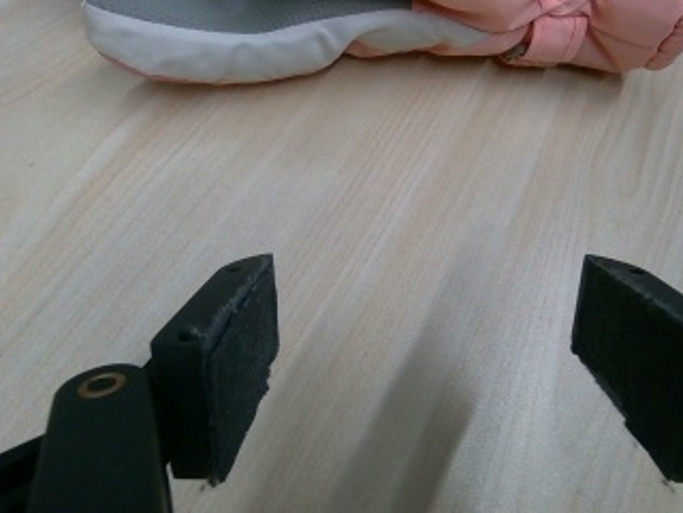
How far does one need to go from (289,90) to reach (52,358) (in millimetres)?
108

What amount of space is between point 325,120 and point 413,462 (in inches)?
4.40

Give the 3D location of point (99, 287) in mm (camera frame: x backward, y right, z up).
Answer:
(-131, -65, -8)

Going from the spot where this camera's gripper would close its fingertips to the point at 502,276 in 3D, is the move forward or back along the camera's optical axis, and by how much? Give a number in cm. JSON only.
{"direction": "forward", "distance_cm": 3.1}

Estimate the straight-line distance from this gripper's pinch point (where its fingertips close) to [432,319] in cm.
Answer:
2.6

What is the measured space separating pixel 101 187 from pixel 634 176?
0.184m

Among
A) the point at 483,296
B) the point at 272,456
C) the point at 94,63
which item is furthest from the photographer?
the point at 94,63

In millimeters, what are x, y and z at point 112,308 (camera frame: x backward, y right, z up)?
(-129, -60, -14)

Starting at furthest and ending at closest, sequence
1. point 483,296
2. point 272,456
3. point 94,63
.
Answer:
point 94,63 > point 483,296 > point 272,456

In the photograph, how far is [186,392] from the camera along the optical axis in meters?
0.067

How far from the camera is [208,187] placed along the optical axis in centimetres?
14.7

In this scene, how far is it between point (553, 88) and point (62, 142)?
6.94 inches

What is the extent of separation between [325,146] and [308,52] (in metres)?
0.031

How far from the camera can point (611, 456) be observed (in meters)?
0.123

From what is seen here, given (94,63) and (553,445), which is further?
(94,63)

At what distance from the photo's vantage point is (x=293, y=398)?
123mm

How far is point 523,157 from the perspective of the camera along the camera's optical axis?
6.45 inches

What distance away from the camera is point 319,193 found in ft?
0.489

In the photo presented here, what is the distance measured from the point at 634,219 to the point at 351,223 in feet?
0.340

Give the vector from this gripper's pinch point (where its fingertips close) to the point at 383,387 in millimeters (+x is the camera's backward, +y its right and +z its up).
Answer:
(-14, -9, -28)

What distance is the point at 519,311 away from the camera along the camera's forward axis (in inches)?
5.45

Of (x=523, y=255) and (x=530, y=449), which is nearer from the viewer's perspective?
(x=530, y=449)

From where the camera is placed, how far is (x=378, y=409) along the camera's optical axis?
0.405 feet

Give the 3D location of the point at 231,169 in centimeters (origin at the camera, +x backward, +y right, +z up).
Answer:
(-15.0, -3.4, 2.7)

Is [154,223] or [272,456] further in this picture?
[154,223]

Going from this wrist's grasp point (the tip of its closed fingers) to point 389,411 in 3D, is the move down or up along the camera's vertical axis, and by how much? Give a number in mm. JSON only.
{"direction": "down", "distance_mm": 34}

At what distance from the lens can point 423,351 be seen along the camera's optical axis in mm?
131
